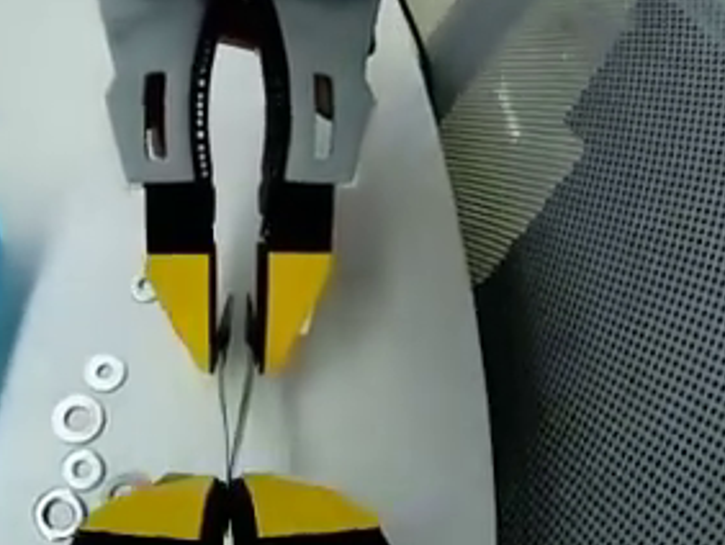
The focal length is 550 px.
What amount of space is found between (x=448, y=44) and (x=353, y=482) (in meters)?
0.285

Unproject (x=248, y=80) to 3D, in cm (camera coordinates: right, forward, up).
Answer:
(-6.5, 30.4, 11.4)

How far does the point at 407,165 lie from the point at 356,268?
2.88 inches

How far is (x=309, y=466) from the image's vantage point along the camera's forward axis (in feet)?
0.605

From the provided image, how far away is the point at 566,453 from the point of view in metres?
0.210

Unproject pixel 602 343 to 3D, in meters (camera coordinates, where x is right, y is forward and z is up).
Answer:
(0.104, 0.215, -0.031)

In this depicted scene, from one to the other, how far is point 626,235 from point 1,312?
0.271 meters

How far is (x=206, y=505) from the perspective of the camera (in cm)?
9.7

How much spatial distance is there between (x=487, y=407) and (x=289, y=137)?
0.129 metres

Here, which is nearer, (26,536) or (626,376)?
(26,536)

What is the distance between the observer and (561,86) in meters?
0.273

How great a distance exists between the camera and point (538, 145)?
286 mm

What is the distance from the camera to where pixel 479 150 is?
331 millimetres

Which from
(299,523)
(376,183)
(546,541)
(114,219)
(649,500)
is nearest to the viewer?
(299,523)

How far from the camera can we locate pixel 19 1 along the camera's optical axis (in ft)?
1.126

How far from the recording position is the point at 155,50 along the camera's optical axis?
14.0 cm

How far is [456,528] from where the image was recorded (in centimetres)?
18.0

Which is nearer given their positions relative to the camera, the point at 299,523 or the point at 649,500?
the point at 299,523

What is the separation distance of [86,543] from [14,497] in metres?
0.120

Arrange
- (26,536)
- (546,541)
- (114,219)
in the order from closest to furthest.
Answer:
1. (26,536)
2. (546,541)
3. (114,219)

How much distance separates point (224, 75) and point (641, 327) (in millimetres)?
264

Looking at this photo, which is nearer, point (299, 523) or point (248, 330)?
point (299, 523)

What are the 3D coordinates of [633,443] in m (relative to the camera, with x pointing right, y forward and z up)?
(0.107, 0.183, -0.065)
